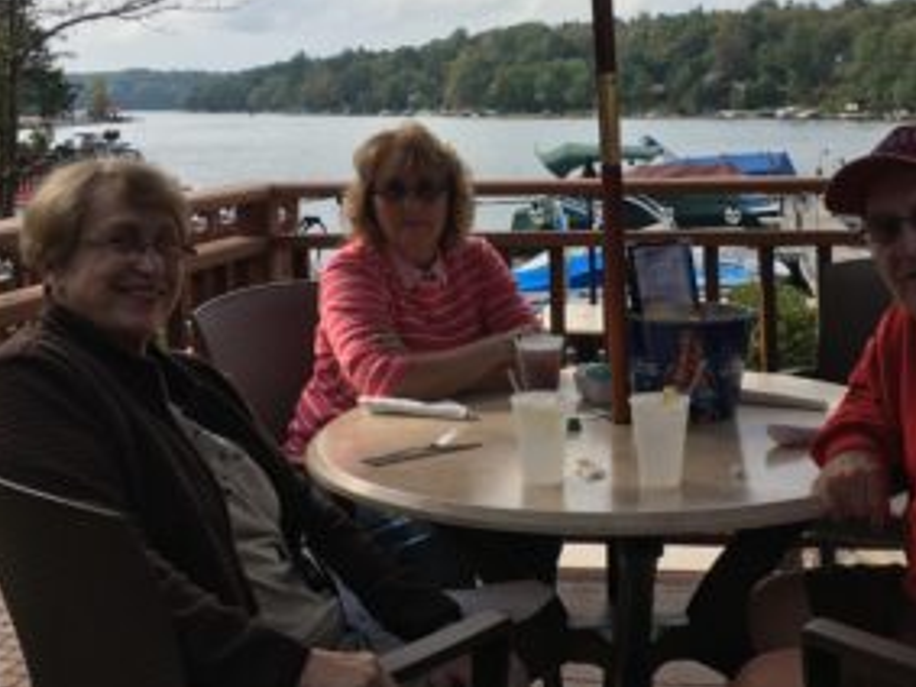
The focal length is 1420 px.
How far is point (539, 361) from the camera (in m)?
2.633
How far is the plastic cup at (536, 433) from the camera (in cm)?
215.9
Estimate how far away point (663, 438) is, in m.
2.113
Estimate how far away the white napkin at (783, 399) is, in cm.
273.4
